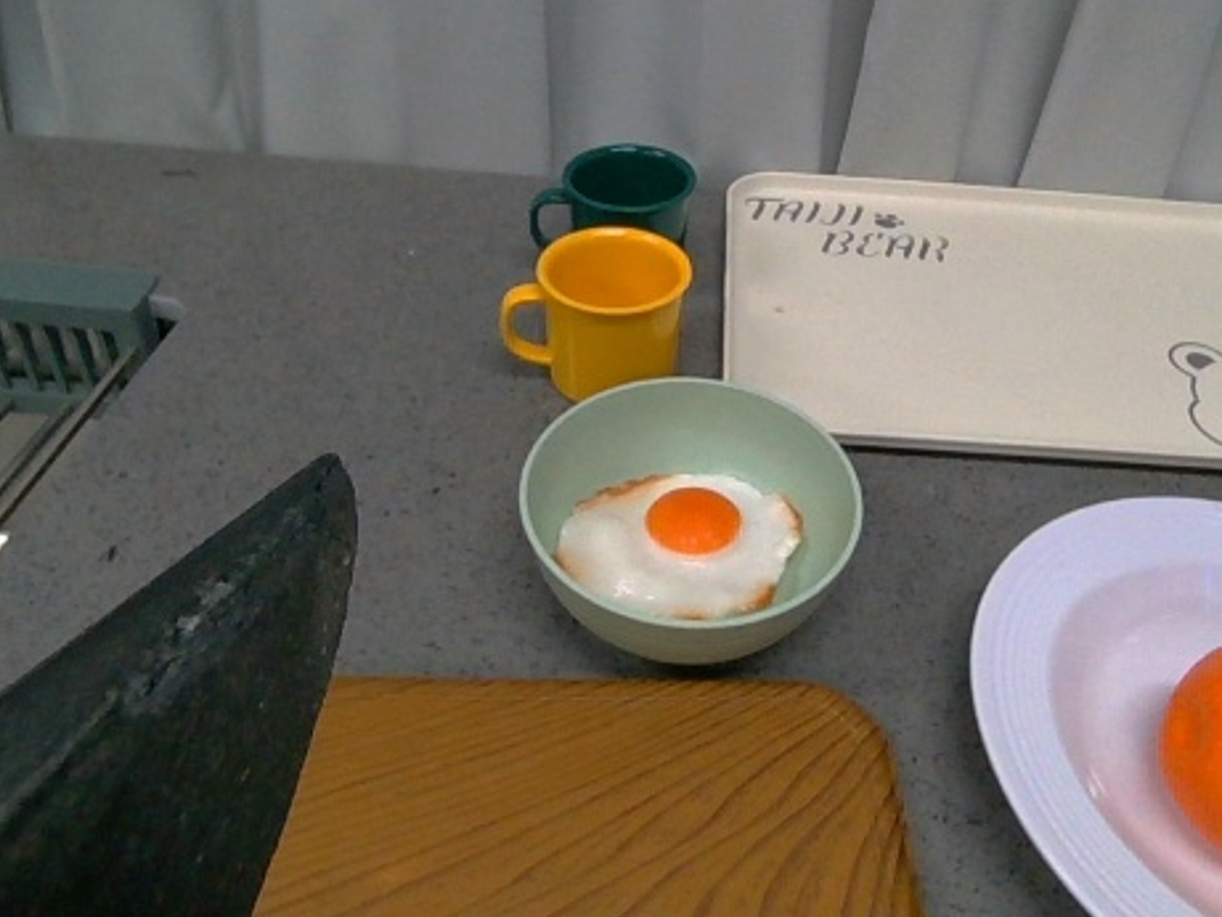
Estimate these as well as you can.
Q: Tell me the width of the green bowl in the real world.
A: 0.128m or so.
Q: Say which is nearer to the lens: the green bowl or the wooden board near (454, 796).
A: Pretty sure it's the wooden board.
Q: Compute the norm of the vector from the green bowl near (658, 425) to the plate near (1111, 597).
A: It's about 0.199m.
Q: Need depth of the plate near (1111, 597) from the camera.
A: 0.423m or so.
